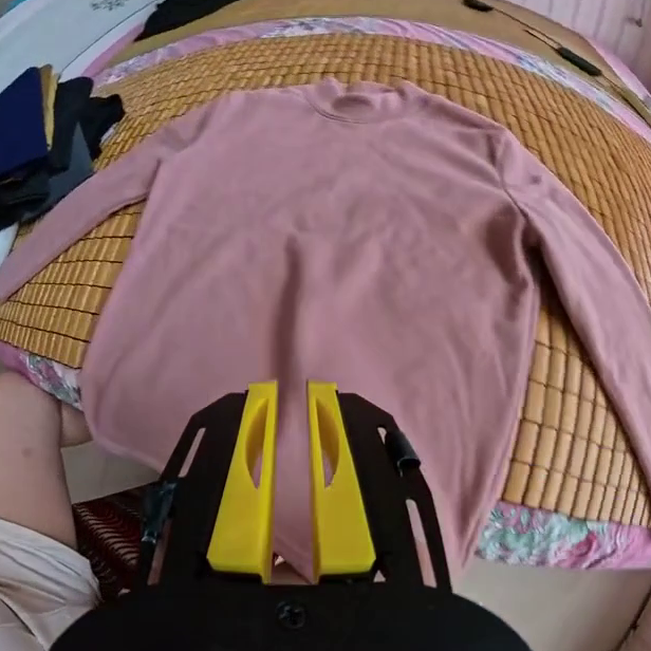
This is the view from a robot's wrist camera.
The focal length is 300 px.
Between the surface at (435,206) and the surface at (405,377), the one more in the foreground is the surface at (405,377).
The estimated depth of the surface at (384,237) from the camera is 31.8 cm.
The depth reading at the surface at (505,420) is 24.3 cm.
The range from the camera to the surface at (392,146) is 36.6 cm.
